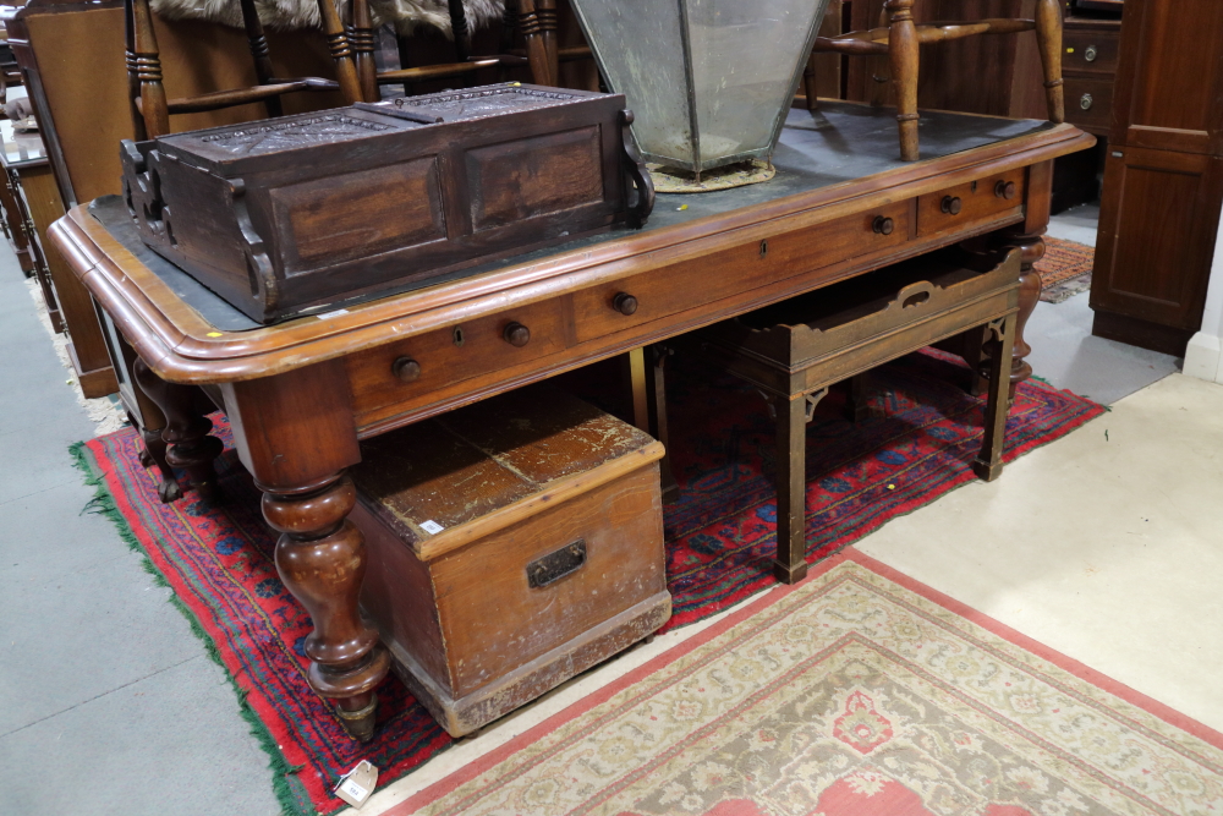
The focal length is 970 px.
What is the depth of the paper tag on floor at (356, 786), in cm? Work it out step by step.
Opposite edges: (371, 763), (345, 801)
Real size ≈ 7.5 cm
Apparent size = √((371 - 345)² + (801 - 763)²) = 46 px
Distance from the camera = focal length · real size / apparent size = 970 · 7.5 / 46 = 158.2 cm
